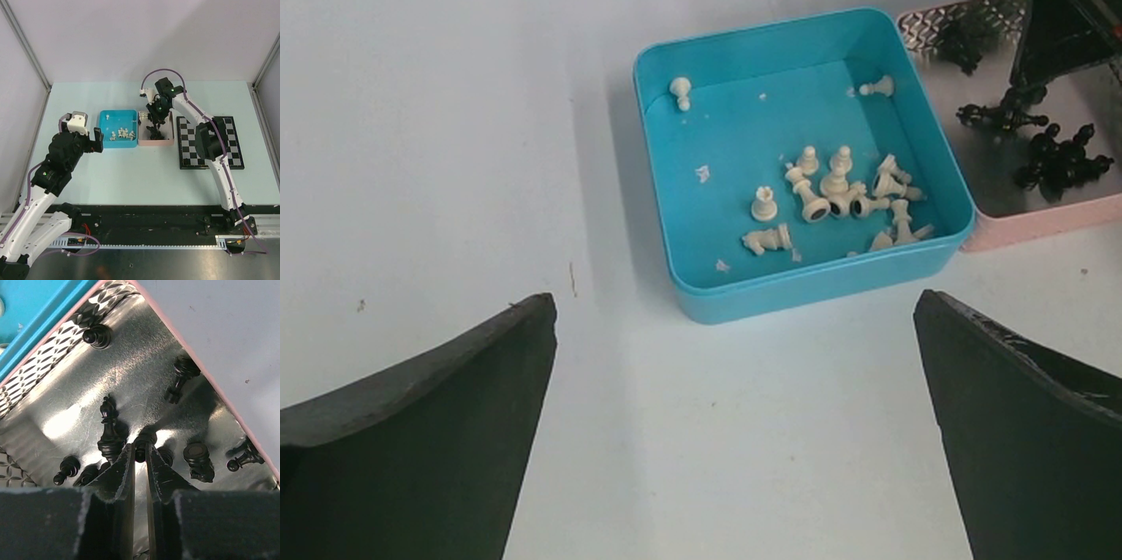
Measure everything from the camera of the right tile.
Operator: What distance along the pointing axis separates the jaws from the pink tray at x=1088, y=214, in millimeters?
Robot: The axial distance from the jaws to the pink tray at x=1088, y=214 is 175 mm.
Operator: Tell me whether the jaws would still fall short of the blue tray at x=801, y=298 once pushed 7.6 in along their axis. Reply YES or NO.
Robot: NO
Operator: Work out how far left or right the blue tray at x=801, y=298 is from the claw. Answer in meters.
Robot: The sideways correction needed to align the end effector with the blue tray at x=801, y=298 is 0.038 m to the right.
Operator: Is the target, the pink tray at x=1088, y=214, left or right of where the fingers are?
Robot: The lateral correction needed for the pink tray at x=1088, y=214 is to the right.
